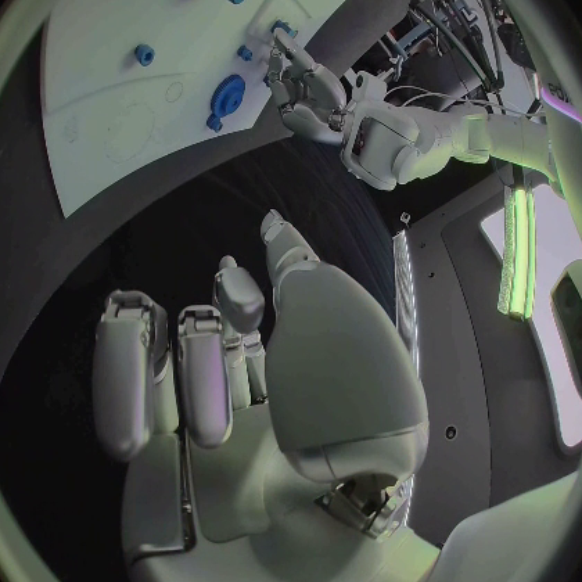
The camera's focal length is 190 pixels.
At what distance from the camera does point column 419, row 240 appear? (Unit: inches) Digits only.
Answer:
83.6
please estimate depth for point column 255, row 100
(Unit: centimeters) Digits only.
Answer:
29.0
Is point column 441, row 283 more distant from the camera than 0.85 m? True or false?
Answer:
true
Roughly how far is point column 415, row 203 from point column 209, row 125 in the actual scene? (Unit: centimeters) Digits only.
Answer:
279.4
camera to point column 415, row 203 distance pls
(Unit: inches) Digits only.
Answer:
85.9
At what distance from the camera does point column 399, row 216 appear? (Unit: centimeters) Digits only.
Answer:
230.4
